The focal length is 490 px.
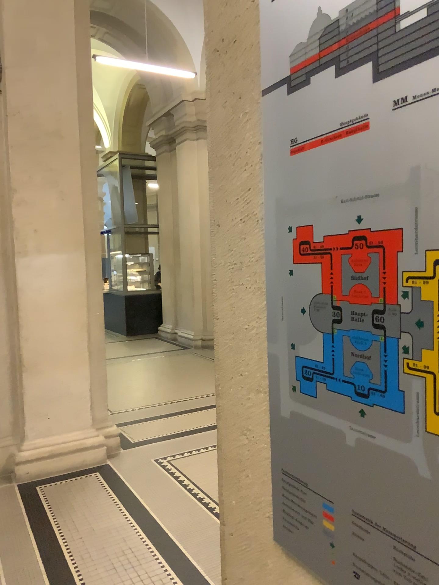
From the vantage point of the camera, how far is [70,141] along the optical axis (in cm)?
392

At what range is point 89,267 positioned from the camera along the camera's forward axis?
419cm

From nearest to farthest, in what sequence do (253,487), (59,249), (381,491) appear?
1. (381,491)
2. (253,487)
3. (59,249)

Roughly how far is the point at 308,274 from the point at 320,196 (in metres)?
0.11

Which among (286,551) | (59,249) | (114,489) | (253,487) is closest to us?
(286,551)

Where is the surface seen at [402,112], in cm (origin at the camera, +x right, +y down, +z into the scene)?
(20, -19, 53)

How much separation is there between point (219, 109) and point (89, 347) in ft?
11.7

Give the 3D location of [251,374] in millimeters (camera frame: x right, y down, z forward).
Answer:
(58, 156, 857)

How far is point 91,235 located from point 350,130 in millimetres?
3831

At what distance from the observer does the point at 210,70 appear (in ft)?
3.02

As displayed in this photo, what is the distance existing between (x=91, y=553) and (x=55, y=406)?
4.66ft

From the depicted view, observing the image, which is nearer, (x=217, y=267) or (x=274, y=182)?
(x=274, y=182)

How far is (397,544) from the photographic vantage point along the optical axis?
576 mm

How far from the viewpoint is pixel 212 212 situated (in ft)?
3.07

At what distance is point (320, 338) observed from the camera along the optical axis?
677 millimetres

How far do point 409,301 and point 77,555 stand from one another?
2.85 m

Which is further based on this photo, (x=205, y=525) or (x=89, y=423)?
(x=89, y=423)

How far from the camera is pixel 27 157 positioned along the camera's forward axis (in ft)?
12.3

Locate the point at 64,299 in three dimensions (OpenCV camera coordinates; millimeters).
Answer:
(-1258, 108, 3967)

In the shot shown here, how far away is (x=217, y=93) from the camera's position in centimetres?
90

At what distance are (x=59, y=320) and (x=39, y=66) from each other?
1.99 meters

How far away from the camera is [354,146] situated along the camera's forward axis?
0.60 m

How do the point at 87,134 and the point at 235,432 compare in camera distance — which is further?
the point at 87,134
